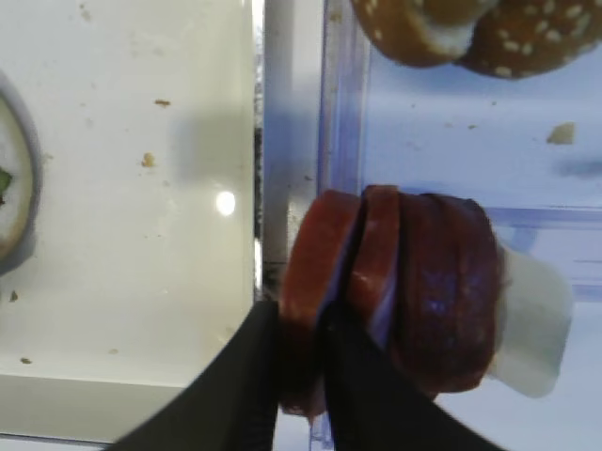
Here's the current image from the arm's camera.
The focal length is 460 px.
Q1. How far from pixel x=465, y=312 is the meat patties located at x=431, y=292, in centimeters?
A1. 1.0

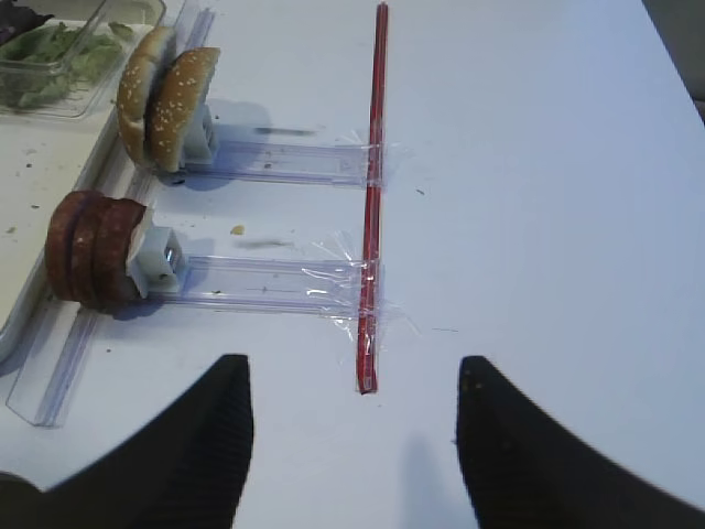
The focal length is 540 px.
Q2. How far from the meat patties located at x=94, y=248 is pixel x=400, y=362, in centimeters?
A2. 17.8

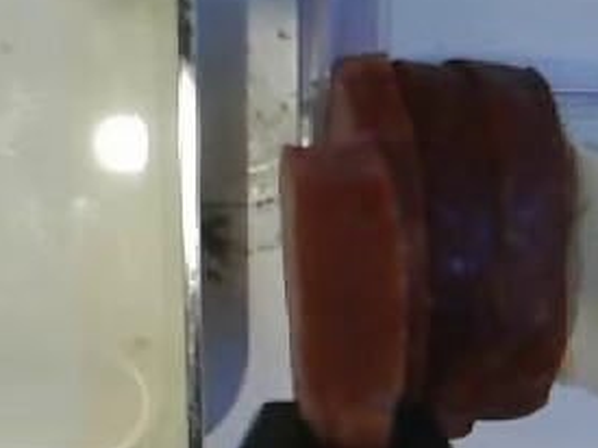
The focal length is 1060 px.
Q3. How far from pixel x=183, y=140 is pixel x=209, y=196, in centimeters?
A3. 2.8

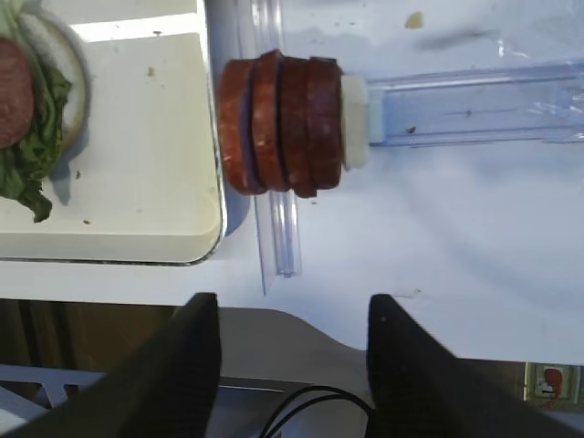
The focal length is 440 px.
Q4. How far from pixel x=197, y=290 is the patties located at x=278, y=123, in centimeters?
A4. 14.4

